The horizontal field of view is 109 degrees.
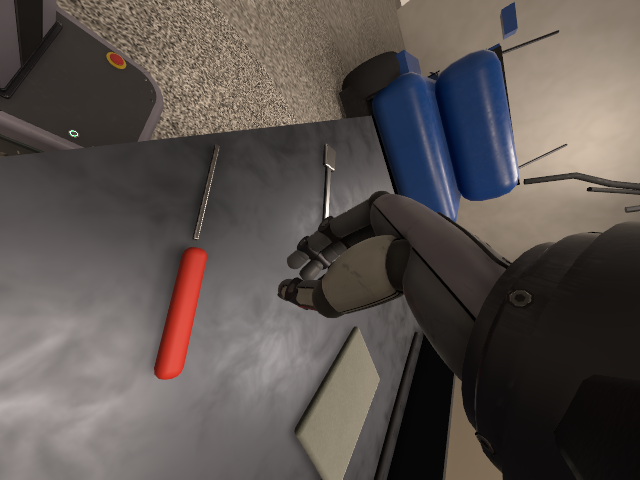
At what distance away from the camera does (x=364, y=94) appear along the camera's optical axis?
2110 mm

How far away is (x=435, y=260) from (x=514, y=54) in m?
6.278

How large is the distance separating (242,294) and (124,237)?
5.56 inches

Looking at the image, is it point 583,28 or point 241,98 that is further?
point 583,28

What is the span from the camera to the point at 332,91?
2.242 metres

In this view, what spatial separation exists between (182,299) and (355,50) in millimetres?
3569

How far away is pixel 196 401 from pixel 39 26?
0.936 m

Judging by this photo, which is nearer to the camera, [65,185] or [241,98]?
[65,185]

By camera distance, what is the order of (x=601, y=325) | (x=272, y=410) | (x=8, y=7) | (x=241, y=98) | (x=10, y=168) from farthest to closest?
(x=241, y=98), (x=8, y=7), (x=272, y=410), (x=10, y=168), (x=601, y=325)

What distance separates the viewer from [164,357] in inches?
8.31

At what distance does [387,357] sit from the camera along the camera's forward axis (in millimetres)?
598

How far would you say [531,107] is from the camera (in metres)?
4.262

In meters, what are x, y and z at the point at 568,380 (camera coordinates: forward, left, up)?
(0.031, -0.034, -0.019)

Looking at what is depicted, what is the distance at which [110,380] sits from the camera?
196mm

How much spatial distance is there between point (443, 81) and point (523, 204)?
14.294 ft

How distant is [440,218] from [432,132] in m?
2.401

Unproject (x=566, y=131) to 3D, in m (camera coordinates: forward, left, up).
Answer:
(4.165, -4.528, 1.993)

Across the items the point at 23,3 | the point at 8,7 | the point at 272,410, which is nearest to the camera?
the point at 272,410

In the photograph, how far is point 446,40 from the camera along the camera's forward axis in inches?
175.73

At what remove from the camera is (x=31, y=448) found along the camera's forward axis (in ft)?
0.530

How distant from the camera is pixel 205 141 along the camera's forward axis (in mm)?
289

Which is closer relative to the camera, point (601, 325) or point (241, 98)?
point (601, 325)

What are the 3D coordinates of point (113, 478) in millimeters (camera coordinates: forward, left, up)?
(190, 173, -200)
